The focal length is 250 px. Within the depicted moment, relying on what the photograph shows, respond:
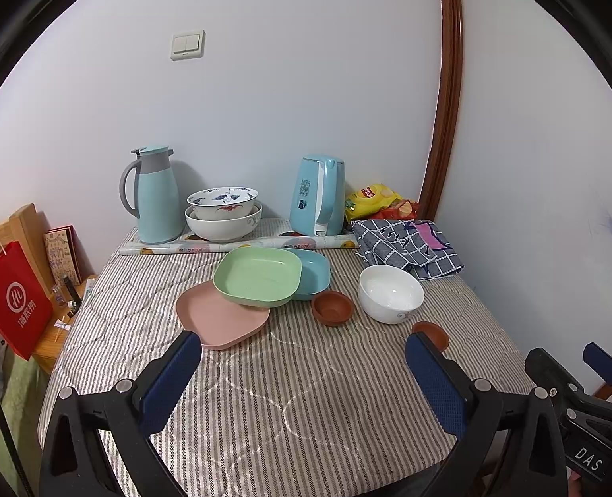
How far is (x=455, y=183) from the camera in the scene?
0.69 metres

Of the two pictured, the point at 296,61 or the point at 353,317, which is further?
the point at 296,61

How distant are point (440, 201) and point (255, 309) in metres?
0.74

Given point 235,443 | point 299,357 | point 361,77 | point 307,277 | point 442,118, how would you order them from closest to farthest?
point 235,443, point 299,357, point 307,277, point 361,77, point 442,118

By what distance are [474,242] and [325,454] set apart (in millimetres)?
704

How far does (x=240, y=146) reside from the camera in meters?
0.62

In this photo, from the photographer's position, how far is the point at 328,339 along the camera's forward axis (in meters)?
0.36

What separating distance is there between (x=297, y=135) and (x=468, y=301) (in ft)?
2.05

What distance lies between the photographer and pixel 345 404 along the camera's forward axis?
27.0cm

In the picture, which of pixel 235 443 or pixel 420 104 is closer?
pixel 235 443

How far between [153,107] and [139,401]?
72.2 centimetres

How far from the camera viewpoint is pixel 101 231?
1.989ft

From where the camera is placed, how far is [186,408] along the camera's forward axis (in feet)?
0.77

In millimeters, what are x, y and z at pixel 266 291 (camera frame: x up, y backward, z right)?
(-72, -400, -66)

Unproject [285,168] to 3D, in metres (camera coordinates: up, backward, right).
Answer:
(0.233, -0.680, -0.057)

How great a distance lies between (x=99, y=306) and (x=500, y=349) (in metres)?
0.81

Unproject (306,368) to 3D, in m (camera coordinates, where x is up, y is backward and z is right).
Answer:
(-0.169, -0.317, 0.002)

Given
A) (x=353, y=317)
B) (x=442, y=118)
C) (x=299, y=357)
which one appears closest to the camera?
(x=299, y=357)

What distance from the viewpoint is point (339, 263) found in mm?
553

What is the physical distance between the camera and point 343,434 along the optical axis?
232 millimetres

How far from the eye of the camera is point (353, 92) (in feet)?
1.97

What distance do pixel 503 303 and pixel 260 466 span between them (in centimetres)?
69.3

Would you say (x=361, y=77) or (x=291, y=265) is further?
(x=361, y=77)
